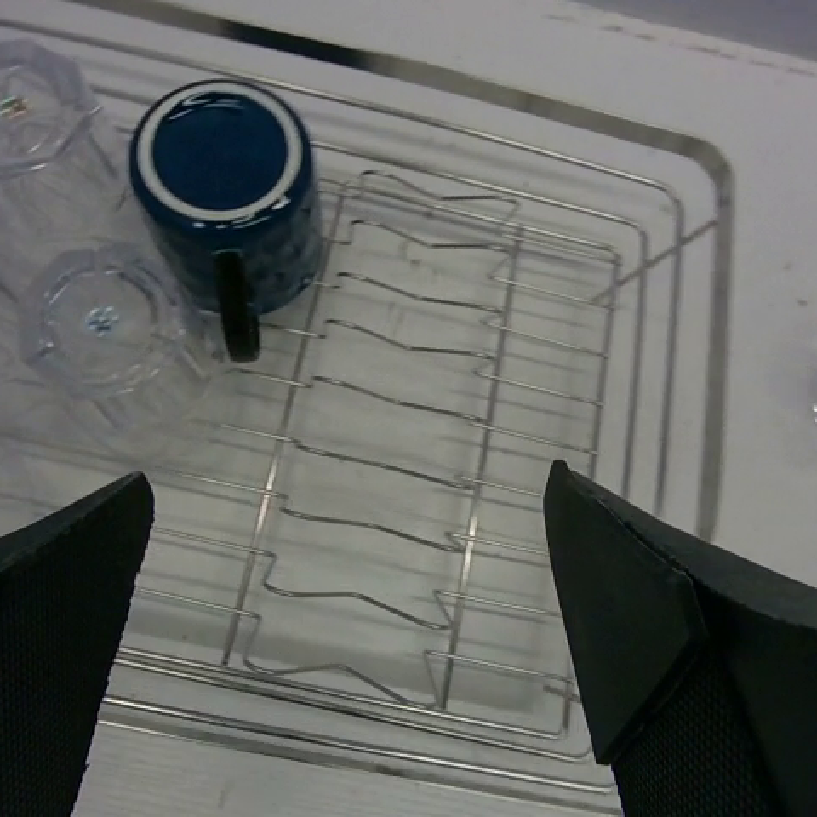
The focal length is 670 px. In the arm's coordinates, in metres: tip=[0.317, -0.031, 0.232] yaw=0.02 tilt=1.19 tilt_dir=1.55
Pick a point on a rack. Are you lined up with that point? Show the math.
Rack: at (348, 605)
Going straight down, the gripper lands at: (320, 597)
Gap right in the image ≈ 0.015 m
Gap up in the image ≈ -0.004 m
Image right, in the arm's axes = (cos(yaw), sin(yaw)) = (cos(0.02), sin(0.02)) = (1.000, 0.020)
Image up, in the arm's axes = (-sin(yaw), cos(yaw)) = (-0.020, 1.000)
Move = gap right · image right + gap up · image up = 0.015 · (1.000, 0.020) + (-0.004) · (-0.020, 1.000) = (0.015, -0.004) m
Target = tip + move = (0.317, -0.031) + (0.015, -0.004) = (0.332, -0.035) m
Distance to move = √(0.015² + (-0.004)²) = 0.016 m
Lined up (within 0.02 m)? 0.016 < 0.02, so yes
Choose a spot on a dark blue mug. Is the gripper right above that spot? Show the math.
Dark blue mug: at (223, 174)
Going straight down, the gripper lands at: (320, 597)
Gap right in the image ≈ -0.052 m
Gap up in the image ≈ 0.168 m
Image right, in the arm's axes = (cos(yaw), sin(yaw)) = (cos(0.02), sin(0.02)) = (1.000, 0.020)
Image up, in the arm's axes = (-sin(yaw), cos(yaw)) = (-0.020, 1.000)
Move = gap right · image right + gap up · image up = -0.052 · (1.000, 0.020) + 0.168 · (-0.020, 1.000) = (-0.055, 0.167) m
Target = tip + move = (0.317, -0.031) + (-0.055, 0.167) = (0.262, 0.136) m
Distance to move = √((-0.055)² + 0.167²) = 0.176 m
Lined up (within 0.02 m)? 0.176 ≥ 0.02, so no
